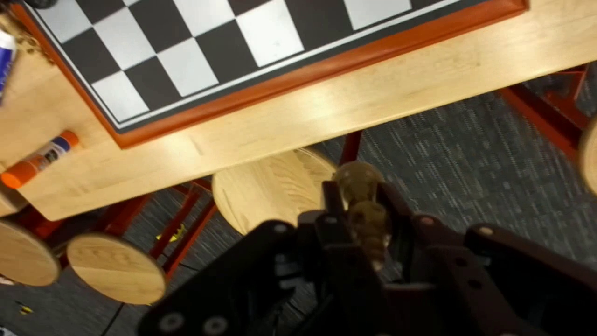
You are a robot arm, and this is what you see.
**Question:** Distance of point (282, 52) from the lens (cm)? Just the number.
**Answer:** 27.0

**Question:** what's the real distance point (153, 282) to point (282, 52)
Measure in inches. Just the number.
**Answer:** 46.1

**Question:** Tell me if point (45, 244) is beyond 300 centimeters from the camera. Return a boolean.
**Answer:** false

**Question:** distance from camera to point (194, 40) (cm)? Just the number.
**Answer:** 27.9

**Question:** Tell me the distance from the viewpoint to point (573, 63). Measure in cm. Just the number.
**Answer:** 24.8

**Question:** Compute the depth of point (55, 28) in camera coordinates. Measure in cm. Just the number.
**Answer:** 29.6

